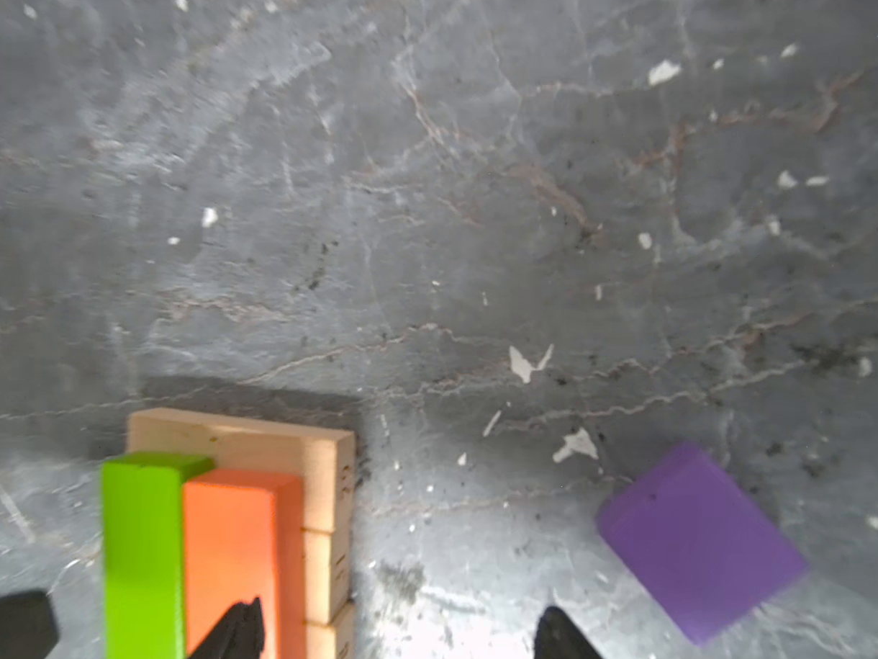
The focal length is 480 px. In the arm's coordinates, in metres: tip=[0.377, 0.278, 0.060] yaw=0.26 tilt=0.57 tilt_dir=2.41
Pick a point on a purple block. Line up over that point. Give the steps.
Purple block: pixel (711, 558)
Where the gripper would land: (446, 538)
Gap right in the image ~ 0.062 m
Gap up in the image ~ 0.008 m (measured parallel to the ground, though from here the point appears below the landing spot)
Image right, in the arm's axes = (cos(yaw), sin(yaw)) = (cos(0.26), sin(0.26)) = (0.966, 0.257)
Image up, in the arm's axes = (-sin(yaw), cos(yaw)) = (-0.257, 0.966)
Move = gap right * image right + gap up * image up = 0.062 * (0.966, 0.257) + 0.008 * (-0.257, 0.966) = (0.058, 0.024) m
Goal = tip + move = (0.377, 0.278) + (0.058, 0.024) = (0.435, 0.302) m
Length of the move = sqrt(0.058**2 + 0.024**2) = 0.063 m
Lined up to begin with (within 0.02 m)? 0.063 >= 0.02, so no
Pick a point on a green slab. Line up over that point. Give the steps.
Green slab: pixel (140, 477)
Where the gripper would land: (446, 538)
Gap right in the image ~ -0.082 m
Gap up in the image ~ 0.017 m
Image right, in the arm's axes = (cos(yaw), sin(yaw)) = (cos(0.26), sin(0.26)) = (0.966, 0.257)
Image up, in the arm's axes = (-sin(yaw), cos(yaw)) = (-0.257, 0.966)
Move = gap right * image right + gap up * image up = -0.082 * (0.966, 0.257) + 0.017 * (-0.257, 0.966) = (-0.084, -0.005) m
Goal = tip + move = (0.377, 0.278) + (-0.084, -0.005) = (0.293, 0.273) m
Length of the move = sqrt((-0.084)**2 + (-0.005)**2) = 0.084 m
Lined up to begin with (within 0.02 m)? 0.084 >= 0.02, so no
